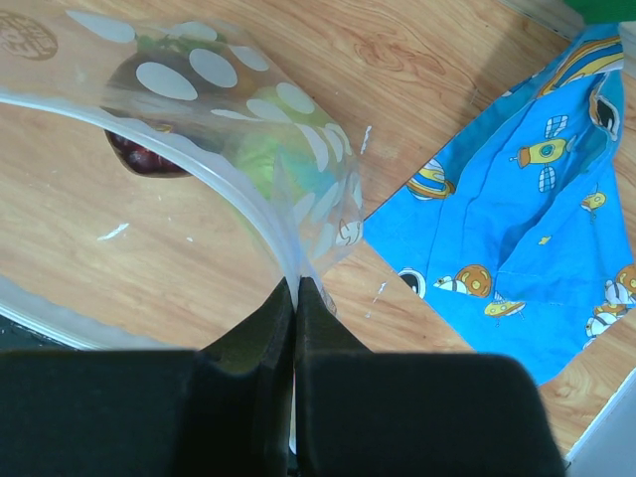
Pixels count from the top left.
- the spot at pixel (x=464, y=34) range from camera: 13.0 inches
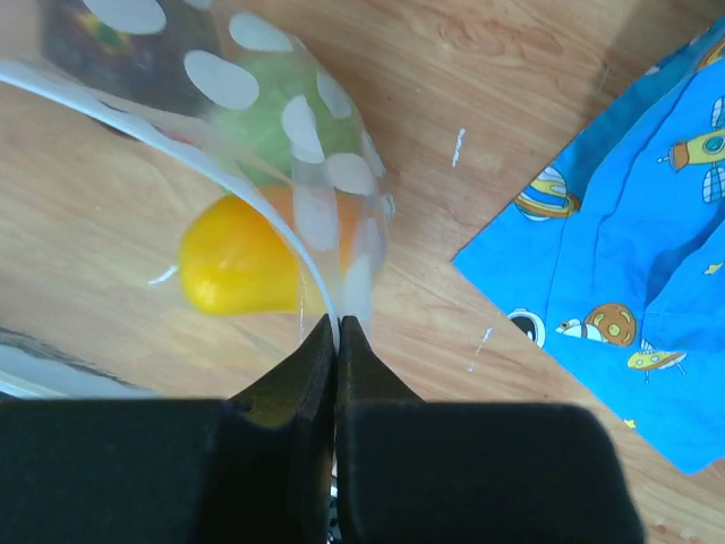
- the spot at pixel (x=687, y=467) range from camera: 13.9 inches
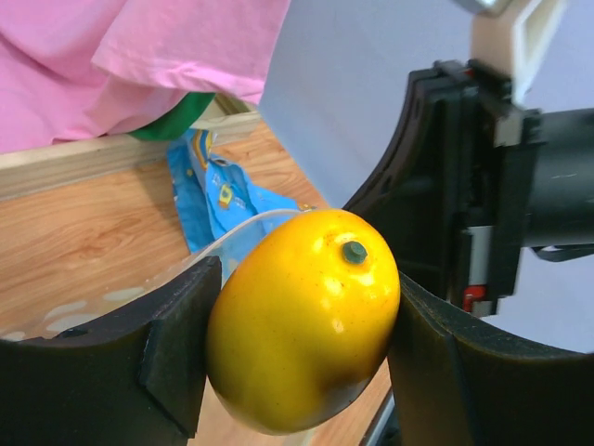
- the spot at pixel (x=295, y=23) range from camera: 26.8 inches
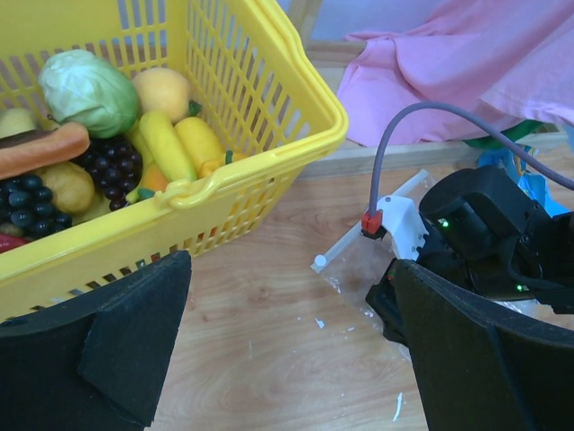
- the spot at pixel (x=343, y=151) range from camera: 19.9 inches
